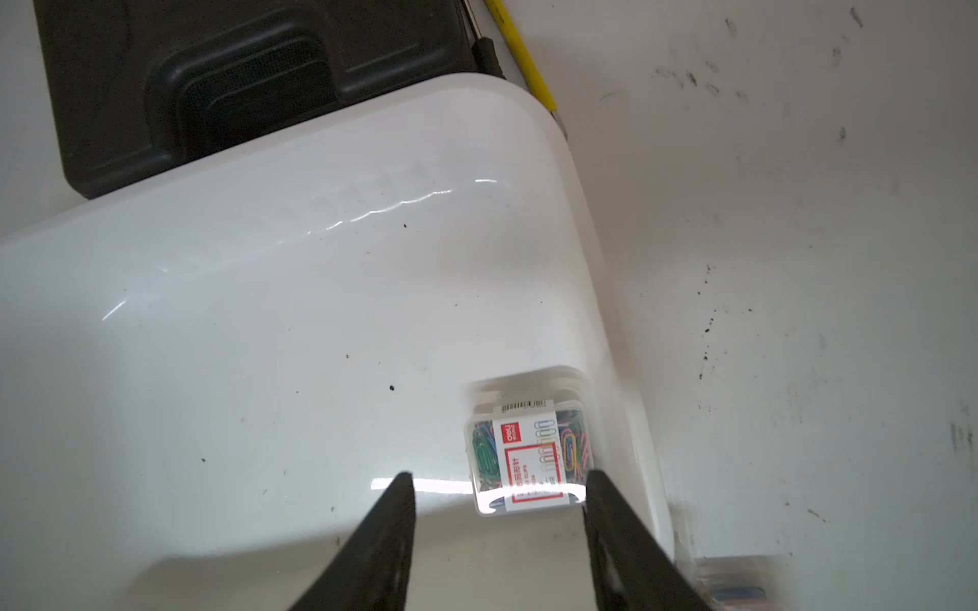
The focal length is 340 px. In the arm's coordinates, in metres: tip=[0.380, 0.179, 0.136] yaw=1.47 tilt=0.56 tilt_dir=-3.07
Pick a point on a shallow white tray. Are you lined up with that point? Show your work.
Shallow white tray: at (375, 251)
Where the gripper would land: (515, 415)
Offset right in the image: about -0.093 m
Offset up in the image: about 0.090 m
Image right, in the arm's axes = (cos(yaw), sin(yaw)) = (cos(1.47), sin(1.47)) = (0.101, 0.995)
Image up, in the arm's axes = (-sin(yaw), cos(yaw)) = (-0.995, 0.101)
Move = offset right * image right + offset up * image up = -0.093 * (0.101, 0.995) + 0.090 * (-0.995, 0.101) = (-0.099, -0.083) m
Goal = tip + move = (0.380, 0.179) + (-0.099, -0.083) = (0.281, 0.096) m
Length of the move = sqrt((-0.099)^2 + (-0.083)^2) = 0.129 m
Lined up (within 0.02 m)? 0.129 >= 0.02, so no
